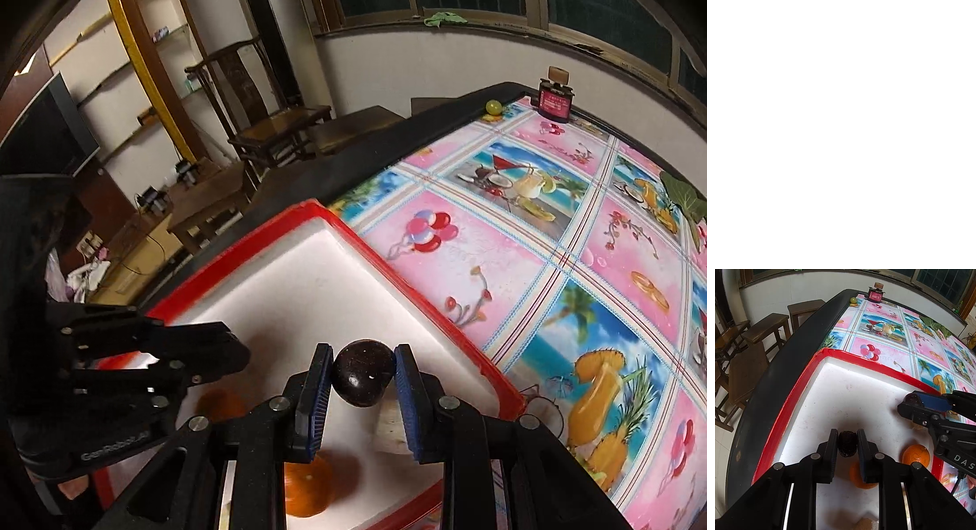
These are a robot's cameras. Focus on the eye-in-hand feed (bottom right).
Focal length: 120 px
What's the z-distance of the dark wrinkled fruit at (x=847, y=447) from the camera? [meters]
about 0.111 meters
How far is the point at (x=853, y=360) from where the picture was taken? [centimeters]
about 17.1 centimeters
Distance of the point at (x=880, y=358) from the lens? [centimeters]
about 21.2 centimeters
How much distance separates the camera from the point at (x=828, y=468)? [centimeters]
about 7.0 centimeters
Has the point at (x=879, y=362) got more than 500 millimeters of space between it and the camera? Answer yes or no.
no
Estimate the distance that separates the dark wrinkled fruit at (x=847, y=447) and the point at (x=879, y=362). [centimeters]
about 15.8 centimeters
